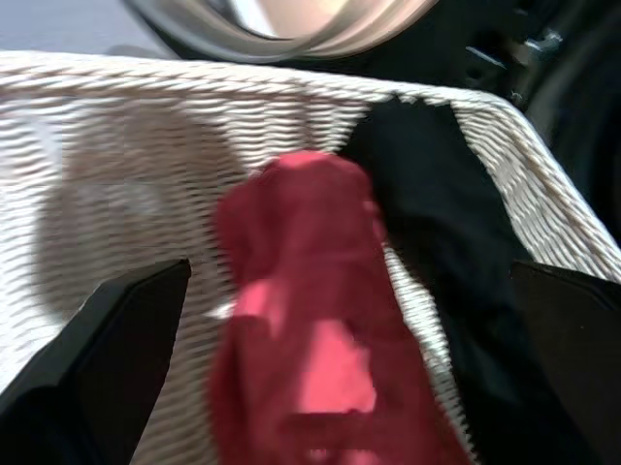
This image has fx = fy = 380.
Question: Give me the depth of the point at (404, 268). (in meters) Round it.
Answer: 0.25

Question: From where this photo was taken, how far away is the point at (604, 84)? (in meters) Round it.
Answer: 0.26

Question: What is the distance between the point at (404, 268) and the black garment at pixel (437, 223), measured point to point? (in meters) Round it.
Answer: 0.04

Question: How far into the scene is the black garment at pixel (437, 223), counting from the camera? (in meters) Round it.
Answer: 0.23

